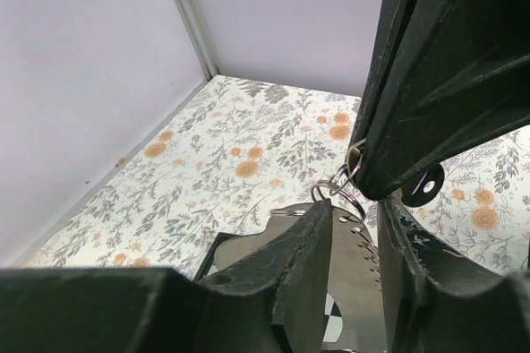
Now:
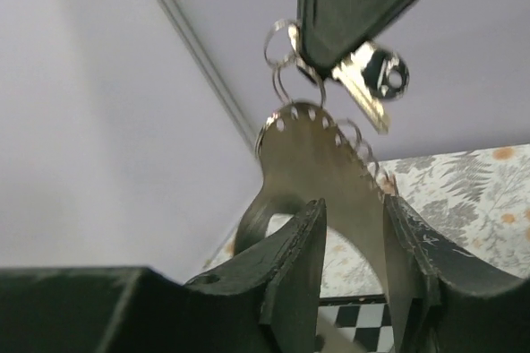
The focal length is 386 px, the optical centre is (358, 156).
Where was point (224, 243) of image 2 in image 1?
[145, 143]
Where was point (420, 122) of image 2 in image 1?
hidden
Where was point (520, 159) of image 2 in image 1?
hidden
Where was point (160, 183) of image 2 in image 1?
[71, 60]
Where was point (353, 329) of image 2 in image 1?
hidden
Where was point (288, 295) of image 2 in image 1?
on the gripper
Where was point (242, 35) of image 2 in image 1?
out of view
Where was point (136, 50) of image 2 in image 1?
out of view
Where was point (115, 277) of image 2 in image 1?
on the gripper
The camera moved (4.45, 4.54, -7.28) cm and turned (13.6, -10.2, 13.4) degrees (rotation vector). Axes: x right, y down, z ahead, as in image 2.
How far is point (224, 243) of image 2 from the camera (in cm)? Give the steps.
Same point in image 1: (145, 143)
Lens distortion: small
Corrected for the turn = (145, 143) rotated by (-13.6, 10.2, -13.4) degrees = (235, 273)
Disparity in y = 273 - 243 = 30 px
Pixels from centre = 273 - 156 = 117 px
Depth = (focal length · move down - pixels from centre · move ahead) / disparity = (386 · 4.54 - 117 · (-7.28)) / 30 = (1752.44 - (-851.76)) / 30 = 2604.2 / 30 = 86.8 cm
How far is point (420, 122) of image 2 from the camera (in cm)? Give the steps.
Same point in image 1: hidden, so can't triangulate
Depth by eye ≈ 81.6 cm
